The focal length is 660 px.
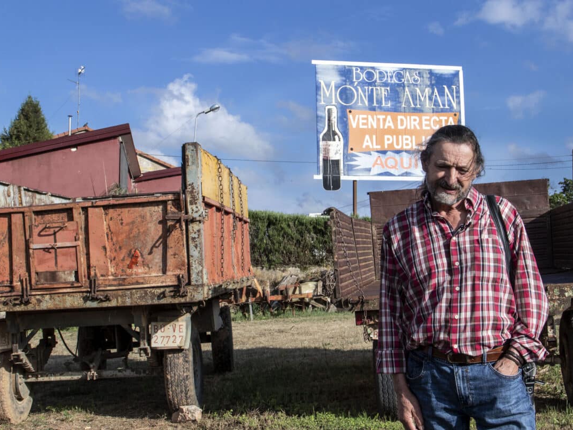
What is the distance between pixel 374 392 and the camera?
257 inches

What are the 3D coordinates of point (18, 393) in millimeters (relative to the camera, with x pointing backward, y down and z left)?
(-6047, 1655, 2486)

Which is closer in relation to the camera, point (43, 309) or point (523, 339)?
point (523, 339)

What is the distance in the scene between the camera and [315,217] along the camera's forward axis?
18.8 meters

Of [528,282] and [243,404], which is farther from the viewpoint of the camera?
[243,404]

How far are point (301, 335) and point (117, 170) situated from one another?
21.5 feet

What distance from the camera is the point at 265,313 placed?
16.4 metres

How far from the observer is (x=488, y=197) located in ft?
8.04

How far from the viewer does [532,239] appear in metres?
7.74

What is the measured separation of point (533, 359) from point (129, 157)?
50.9 ft

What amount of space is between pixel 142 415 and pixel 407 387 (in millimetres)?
4345

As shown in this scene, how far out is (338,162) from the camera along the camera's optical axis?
45.6 feet

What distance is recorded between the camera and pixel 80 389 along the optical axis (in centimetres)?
779

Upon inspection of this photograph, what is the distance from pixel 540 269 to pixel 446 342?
18.5 feet

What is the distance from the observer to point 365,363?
852 centimetres

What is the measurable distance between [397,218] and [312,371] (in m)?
5.86

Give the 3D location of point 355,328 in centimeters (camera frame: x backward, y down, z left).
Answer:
(-1286, 221, -133)

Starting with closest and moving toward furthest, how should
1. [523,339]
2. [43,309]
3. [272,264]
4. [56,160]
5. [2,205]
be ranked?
[523,339] < [43,309] < [2,205] < [56,160] < [272,264]

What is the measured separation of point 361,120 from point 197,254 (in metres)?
9.40

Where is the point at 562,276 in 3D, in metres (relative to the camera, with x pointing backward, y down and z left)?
(-6.14, 0.57, -2.53)

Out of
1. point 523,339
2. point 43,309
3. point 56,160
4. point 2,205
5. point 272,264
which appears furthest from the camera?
point 272,264

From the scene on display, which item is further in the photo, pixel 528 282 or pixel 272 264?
pixel 272 264

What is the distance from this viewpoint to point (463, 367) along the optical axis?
2.28 m
